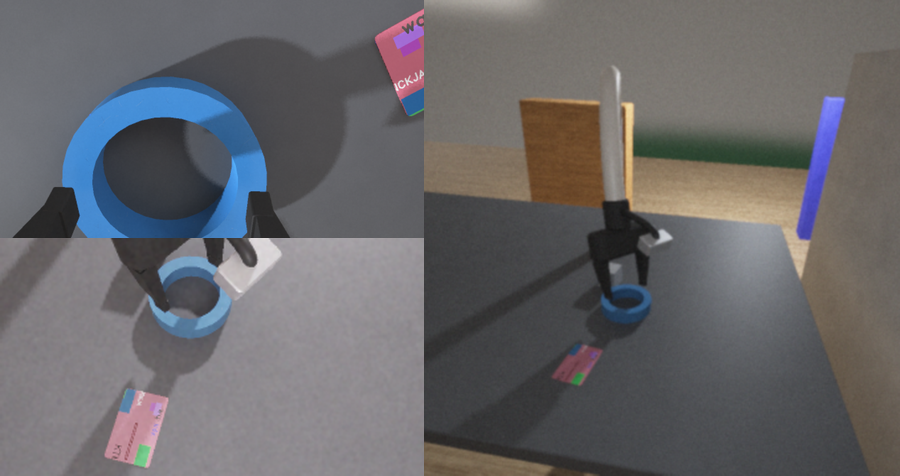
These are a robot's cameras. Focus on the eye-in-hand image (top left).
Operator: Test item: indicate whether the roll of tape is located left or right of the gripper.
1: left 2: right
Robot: 1
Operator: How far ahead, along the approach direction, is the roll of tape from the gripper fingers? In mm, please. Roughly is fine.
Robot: 17 mm
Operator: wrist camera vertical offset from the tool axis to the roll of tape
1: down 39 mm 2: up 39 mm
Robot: 1
